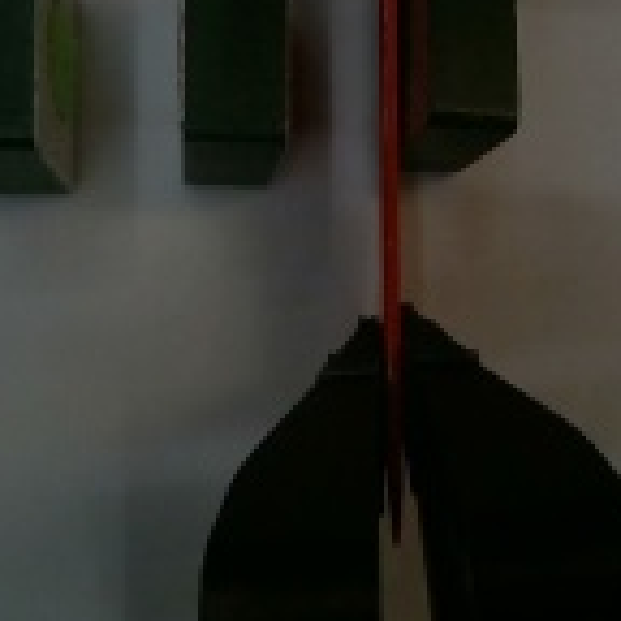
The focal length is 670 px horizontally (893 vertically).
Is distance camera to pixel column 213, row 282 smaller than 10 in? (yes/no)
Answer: Yes
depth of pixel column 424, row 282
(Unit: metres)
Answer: 0.152 m
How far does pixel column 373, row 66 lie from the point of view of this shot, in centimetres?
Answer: 15.3 cm
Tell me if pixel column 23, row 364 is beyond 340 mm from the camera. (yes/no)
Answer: No
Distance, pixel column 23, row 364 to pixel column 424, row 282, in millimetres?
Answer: 86 mm
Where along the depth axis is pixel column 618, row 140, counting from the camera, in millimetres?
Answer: 159 mm
